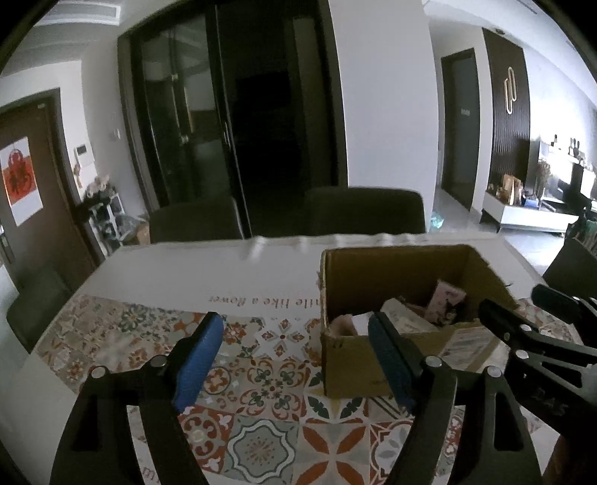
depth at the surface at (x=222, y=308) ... 0.438 m
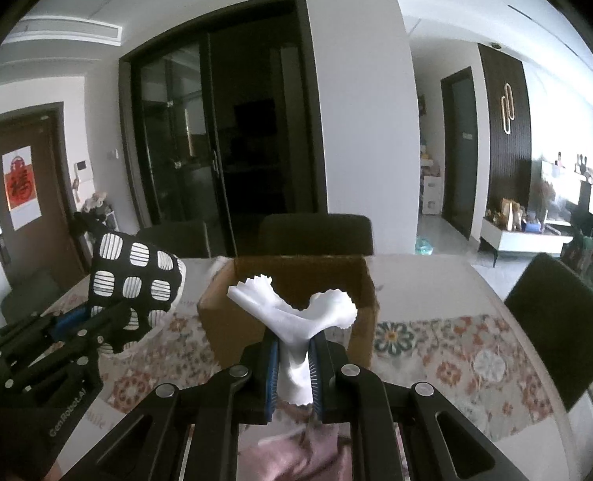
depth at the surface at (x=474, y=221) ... 2.236 m
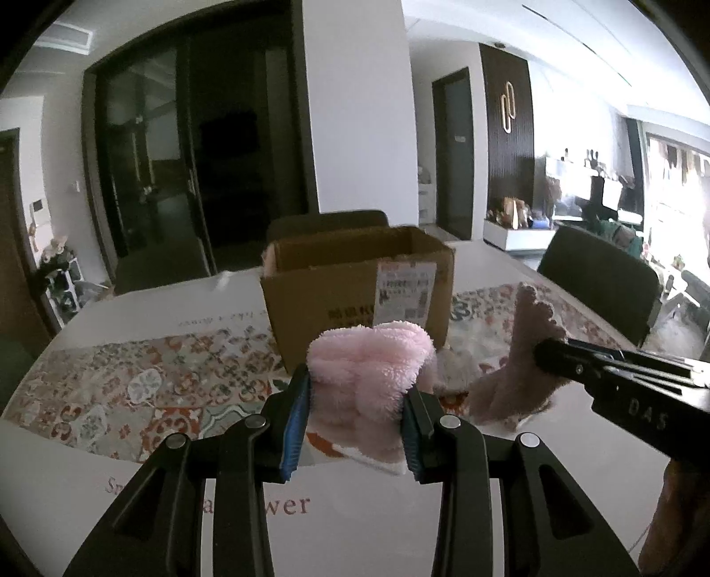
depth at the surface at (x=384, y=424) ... 0.097 m
